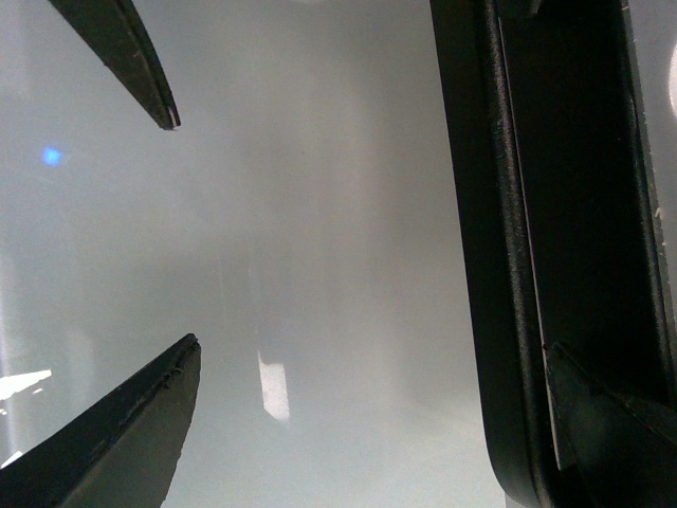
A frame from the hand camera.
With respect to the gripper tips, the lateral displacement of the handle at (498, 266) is 1.0 inches to the right.
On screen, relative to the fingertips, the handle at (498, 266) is higher.
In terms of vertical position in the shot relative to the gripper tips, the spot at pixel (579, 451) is further down.
